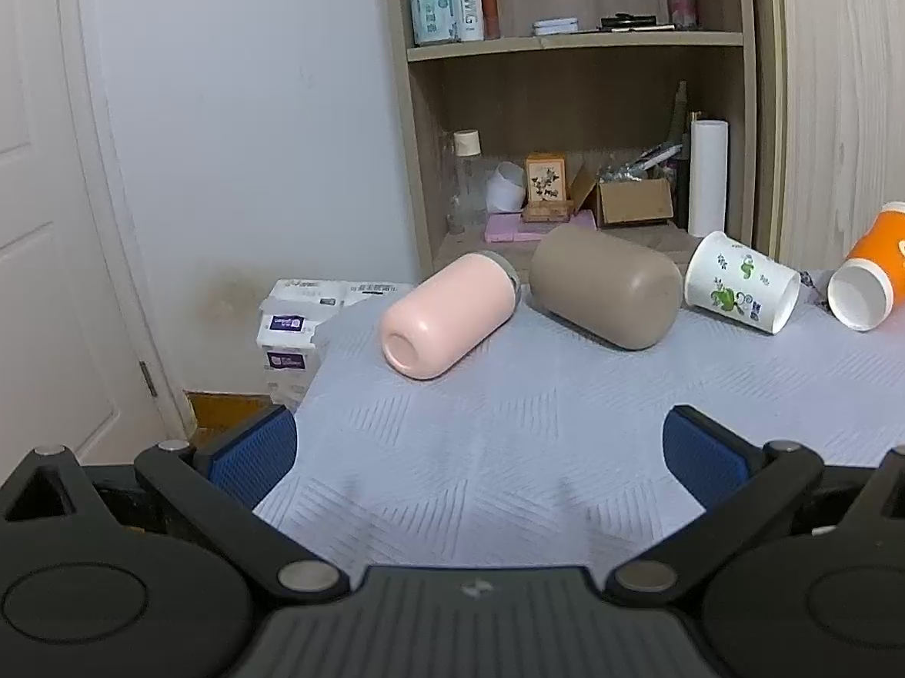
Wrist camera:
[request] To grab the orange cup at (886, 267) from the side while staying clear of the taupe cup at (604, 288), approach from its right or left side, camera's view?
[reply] right
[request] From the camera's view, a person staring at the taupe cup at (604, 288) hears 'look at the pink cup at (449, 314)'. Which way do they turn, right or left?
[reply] left
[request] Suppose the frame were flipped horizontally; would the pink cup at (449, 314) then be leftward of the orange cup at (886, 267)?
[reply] no
